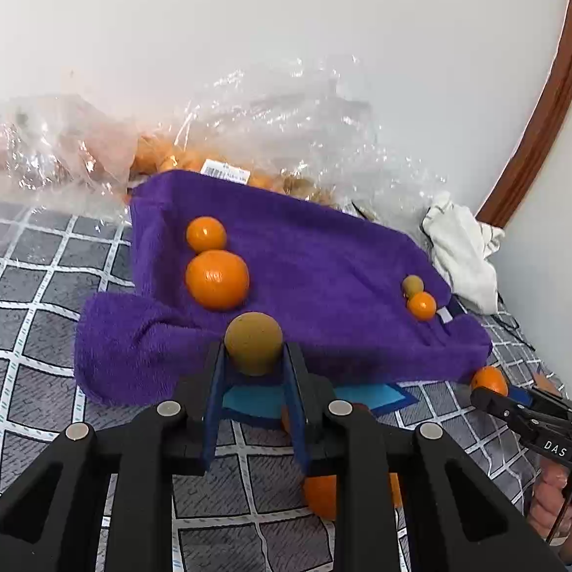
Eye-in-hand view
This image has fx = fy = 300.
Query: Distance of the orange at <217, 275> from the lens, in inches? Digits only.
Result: 8
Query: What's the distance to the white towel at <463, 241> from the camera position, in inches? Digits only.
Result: 15
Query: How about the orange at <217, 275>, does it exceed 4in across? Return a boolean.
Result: false
